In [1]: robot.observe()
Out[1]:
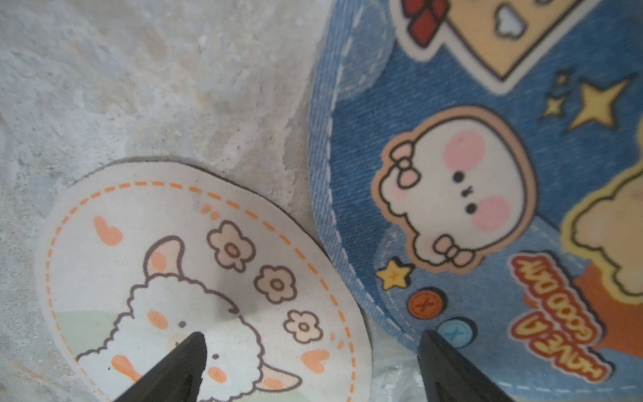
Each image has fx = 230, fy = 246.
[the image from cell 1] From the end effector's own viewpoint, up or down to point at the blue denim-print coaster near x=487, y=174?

up

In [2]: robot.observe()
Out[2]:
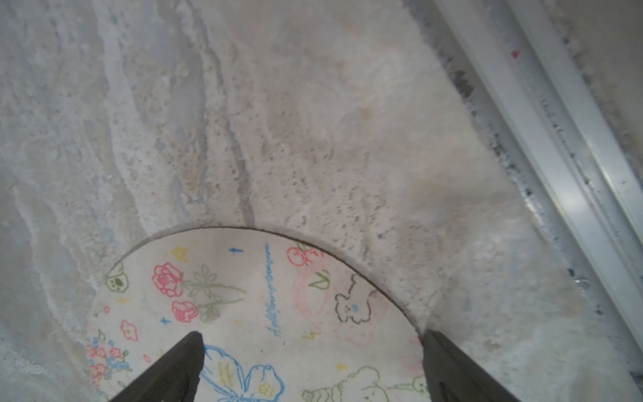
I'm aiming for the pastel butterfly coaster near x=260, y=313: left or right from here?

left

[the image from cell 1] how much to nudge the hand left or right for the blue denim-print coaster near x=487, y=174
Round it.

right 2 inches

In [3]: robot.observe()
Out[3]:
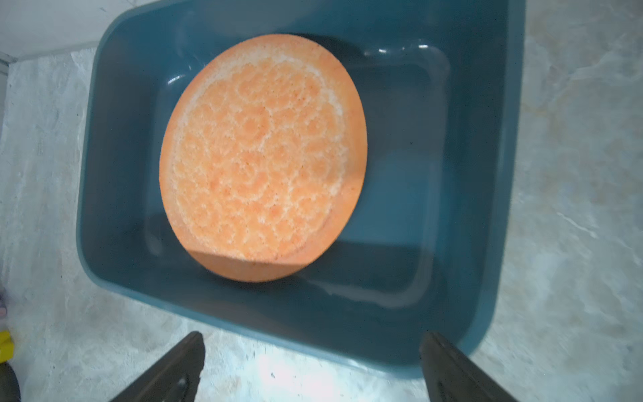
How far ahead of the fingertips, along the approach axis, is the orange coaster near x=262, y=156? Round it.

6 inches

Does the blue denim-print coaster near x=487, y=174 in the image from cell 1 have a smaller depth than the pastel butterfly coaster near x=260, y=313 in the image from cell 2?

yes

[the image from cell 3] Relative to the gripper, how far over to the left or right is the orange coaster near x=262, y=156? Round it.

left 2 inches

